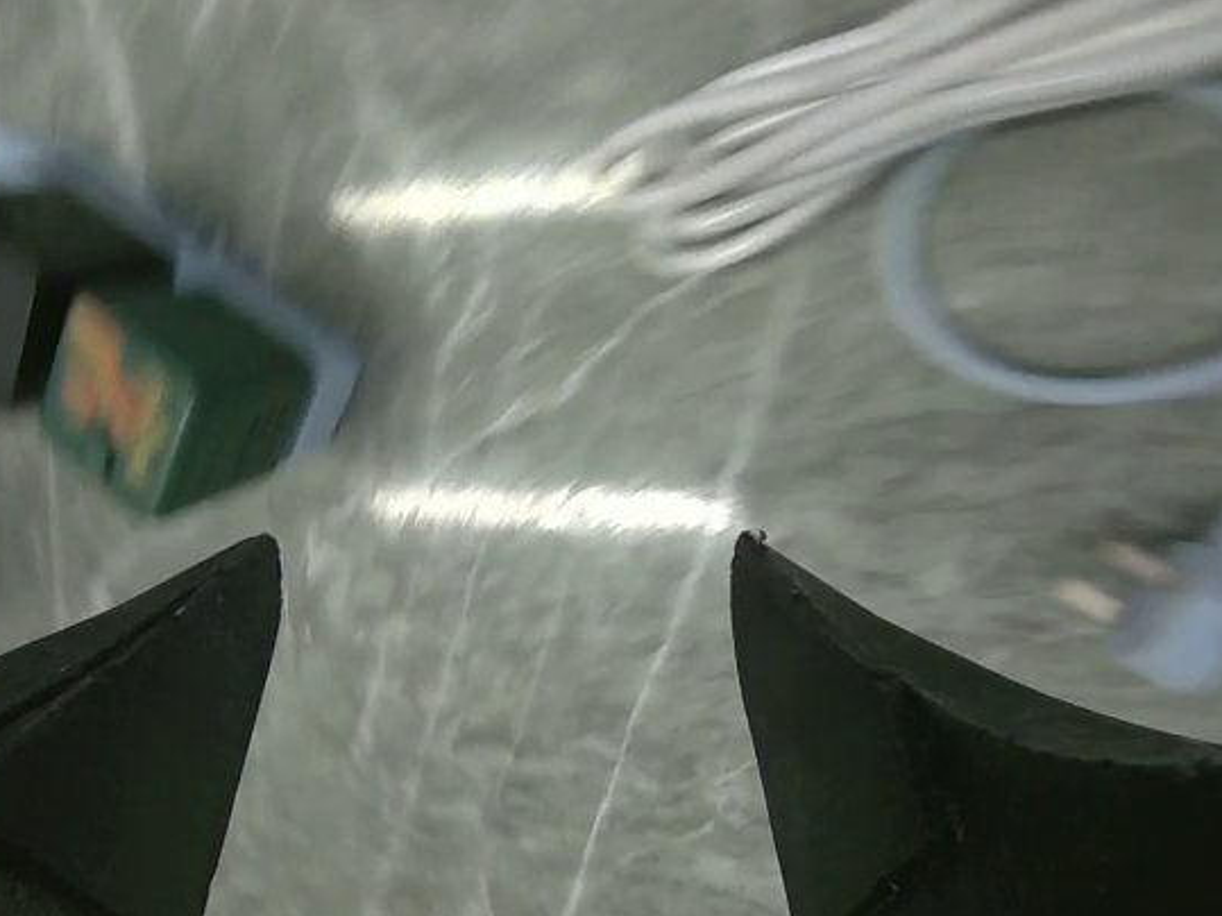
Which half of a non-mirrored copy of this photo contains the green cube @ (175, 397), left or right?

Left.

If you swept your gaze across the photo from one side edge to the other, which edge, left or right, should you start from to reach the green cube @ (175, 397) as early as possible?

Left.

